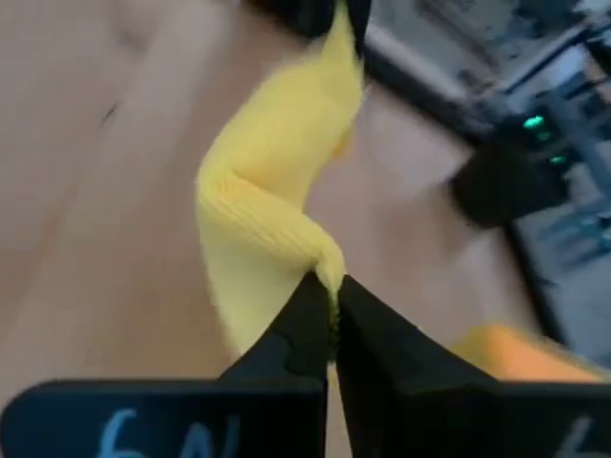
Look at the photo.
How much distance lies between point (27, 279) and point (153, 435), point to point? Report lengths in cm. 18.7 centimeters
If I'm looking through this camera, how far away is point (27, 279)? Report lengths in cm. 18.4 centimeters
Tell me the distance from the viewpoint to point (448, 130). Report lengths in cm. 60.9 centimeters
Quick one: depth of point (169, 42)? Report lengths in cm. 33.5 centimeters
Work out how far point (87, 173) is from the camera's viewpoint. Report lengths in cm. 23.0 centimeters
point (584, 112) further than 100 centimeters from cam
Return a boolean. True
